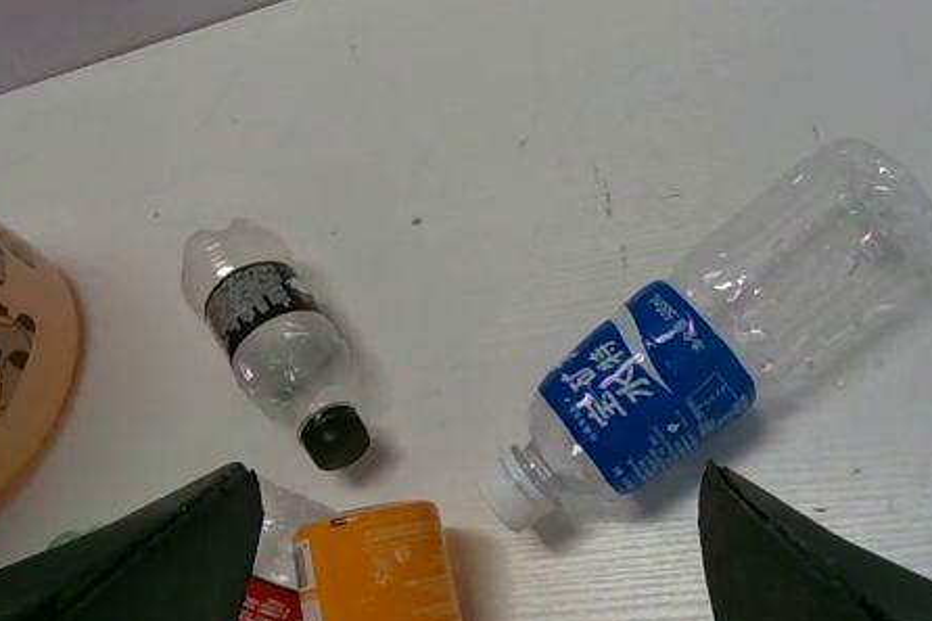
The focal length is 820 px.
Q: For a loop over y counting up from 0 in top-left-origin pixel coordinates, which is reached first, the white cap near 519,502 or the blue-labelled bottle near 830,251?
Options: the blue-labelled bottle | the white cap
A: the blue-labelled bottle
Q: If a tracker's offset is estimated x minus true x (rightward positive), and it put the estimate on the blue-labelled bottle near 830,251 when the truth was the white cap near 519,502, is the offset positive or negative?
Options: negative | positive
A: positive
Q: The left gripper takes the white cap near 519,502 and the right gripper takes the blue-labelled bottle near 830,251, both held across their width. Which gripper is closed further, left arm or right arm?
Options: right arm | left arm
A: left arm
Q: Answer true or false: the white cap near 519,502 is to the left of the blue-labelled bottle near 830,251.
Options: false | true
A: true
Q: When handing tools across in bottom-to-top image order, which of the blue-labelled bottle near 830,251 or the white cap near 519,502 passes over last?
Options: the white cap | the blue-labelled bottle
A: the blue-labelled bottle
